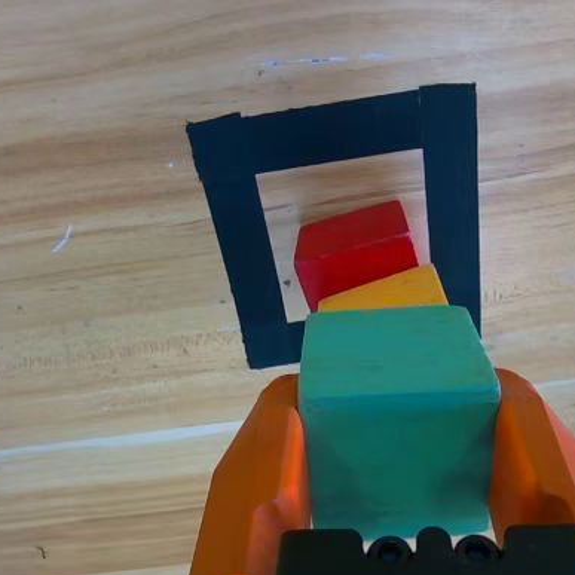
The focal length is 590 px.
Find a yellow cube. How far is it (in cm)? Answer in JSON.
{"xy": [413, 288], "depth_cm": 17.9}
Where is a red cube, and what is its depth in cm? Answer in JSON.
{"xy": [348, 251], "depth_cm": 18.8}
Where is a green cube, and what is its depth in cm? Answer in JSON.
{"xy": [400, 392], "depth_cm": 11.9}
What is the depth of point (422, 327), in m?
0.140
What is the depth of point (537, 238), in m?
0.232
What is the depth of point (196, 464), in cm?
28.6
